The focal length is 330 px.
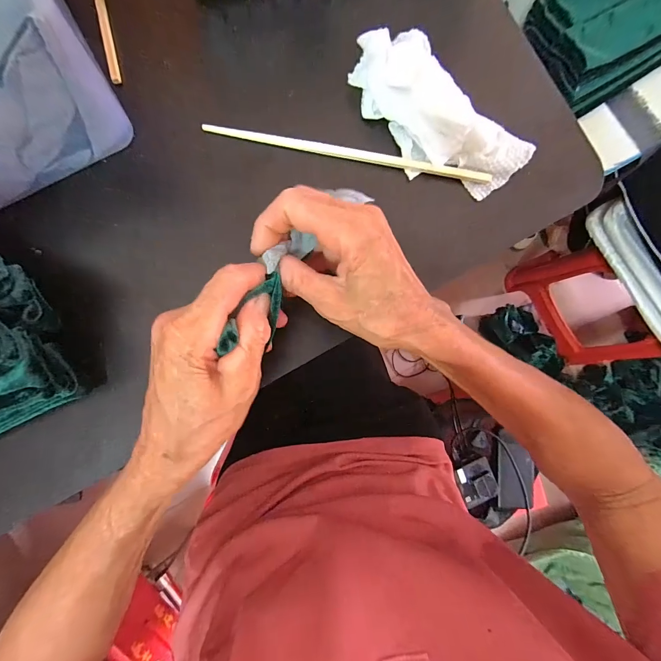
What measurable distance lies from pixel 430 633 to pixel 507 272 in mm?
1069

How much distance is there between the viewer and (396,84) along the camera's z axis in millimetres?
247

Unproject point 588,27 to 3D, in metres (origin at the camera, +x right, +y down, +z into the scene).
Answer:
(0.265, -0.312, 0.337)

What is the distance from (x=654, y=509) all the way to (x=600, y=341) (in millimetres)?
1178

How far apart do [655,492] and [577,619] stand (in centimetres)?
10.3

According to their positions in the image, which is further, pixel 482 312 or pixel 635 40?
pixel 482 312

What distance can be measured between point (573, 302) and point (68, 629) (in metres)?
1.428

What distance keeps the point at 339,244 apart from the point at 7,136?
8.65 inches

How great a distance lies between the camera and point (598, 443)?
0.784ft

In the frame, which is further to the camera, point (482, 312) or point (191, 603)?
point (482, 312)

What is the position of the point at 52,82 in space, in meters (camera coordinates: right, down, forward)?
(-0.160, -0.143, 0.188)

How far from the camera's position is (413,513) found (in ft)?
1.118

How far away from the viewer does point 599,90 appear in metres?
0.375

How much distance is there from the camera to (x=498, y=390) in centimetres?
22.9

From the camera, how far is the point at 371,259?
0.604 feet

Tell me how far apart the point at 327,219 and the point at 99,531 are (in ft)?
0.749

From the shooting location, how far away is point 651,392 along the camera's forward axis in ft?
3.114

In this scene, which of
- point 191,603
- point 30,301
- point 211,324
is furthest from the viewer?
point 191,603

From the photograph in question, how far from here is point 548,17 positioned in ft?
1.108

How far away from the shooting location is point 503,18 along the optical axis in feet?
0.970

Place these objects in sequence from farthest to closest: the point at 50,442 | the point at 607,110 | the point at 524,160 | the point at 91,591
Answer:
1. the point at 50,442
2. the point at 607,110
3. the point at 524,160
4. the point at 91,591

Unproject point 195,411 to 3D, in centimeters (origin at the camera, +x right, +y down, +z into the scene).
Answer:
(-7.1, 4.2, 17.1)

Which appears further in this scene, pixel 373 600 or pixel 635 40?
pixel 635 40
